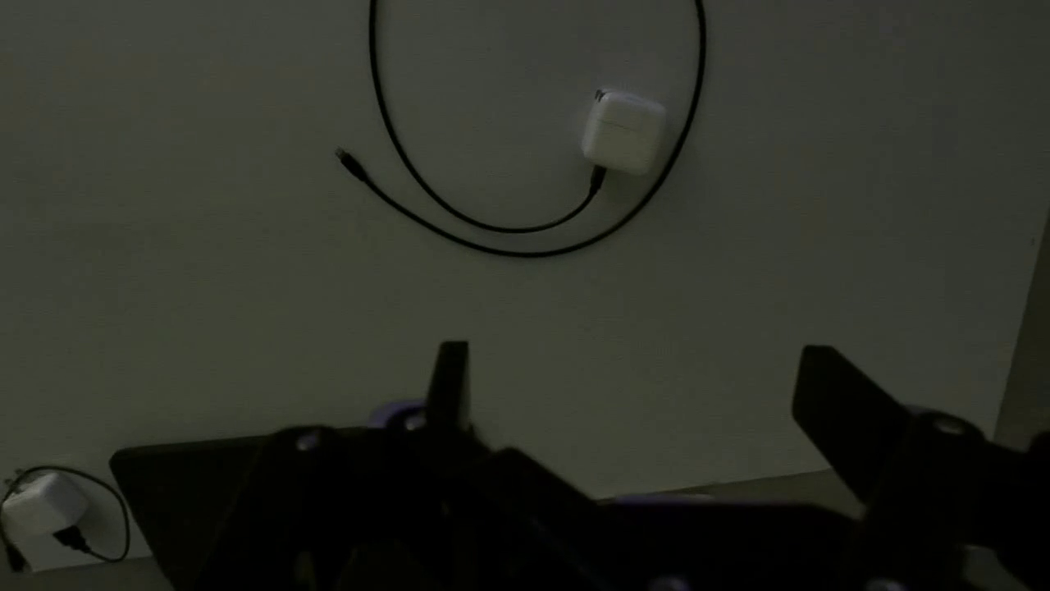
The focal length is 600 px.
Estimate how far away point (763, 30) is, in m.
0.379
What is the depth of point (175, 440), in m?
0.509
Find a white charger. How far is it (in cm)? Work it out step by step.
Position in the image: (625, 121)
Edges: (611, 169), (635, 95)
Size in pixels = √((635 - 611)² + (169 - 95)²) = 78 px
Actual size ≈ 4.7 cm
Distance from the camera = focal length × actual size / size in pixels = 600 × 4.7 / 78 = 36.2 cm
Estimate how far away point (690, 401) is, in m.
0.506
